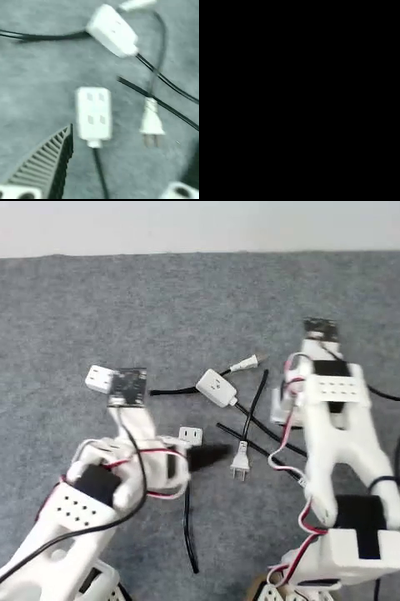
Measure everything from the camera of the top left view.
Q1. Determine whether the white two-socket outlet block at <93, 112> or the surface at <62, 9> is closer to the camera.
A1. The white two-socket outlet block at <93, 112>.

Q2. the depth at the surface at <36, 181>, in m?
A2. 0.079 m.

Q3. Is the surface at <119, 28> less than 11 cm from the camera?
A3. No.

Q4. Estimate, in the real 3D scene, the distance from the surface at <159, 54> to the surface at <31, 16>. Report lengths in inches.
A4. 6.3 in.

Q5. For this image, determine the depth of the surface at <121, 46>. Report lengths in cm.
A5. 20.4 cm.

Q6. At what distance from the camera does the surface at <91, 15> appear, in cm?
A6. 22.5 cm.

